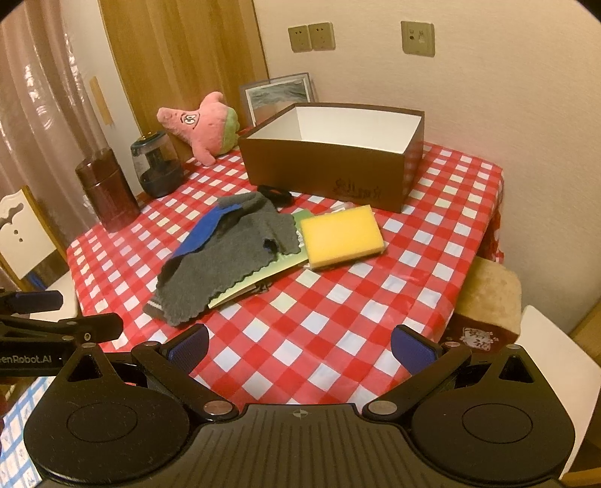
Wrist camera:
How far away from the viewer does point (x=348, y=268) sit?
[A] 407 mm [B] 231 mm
[A]
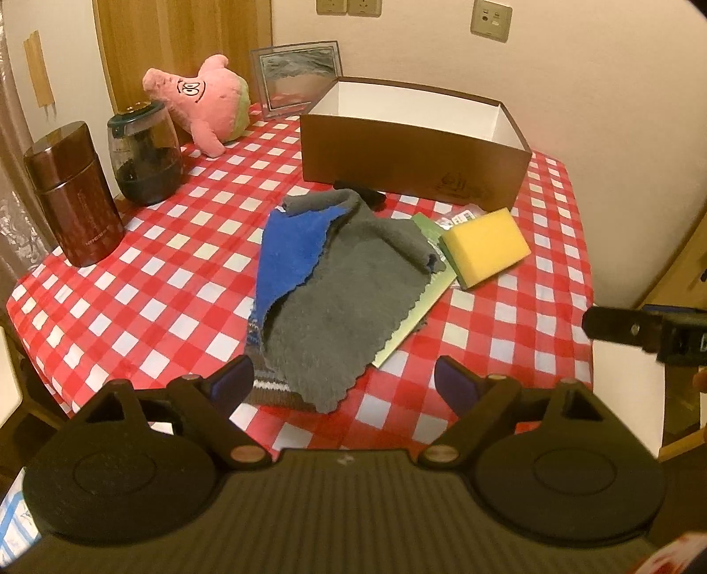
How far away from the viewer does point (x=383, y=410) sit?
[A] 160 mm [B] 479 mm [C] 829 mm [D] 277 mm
[D]
